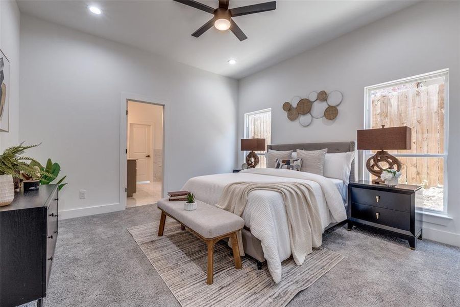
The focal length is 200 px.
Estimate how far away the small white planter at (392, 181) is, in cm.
243.8
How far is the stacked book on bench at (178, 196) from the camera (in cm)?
236.3
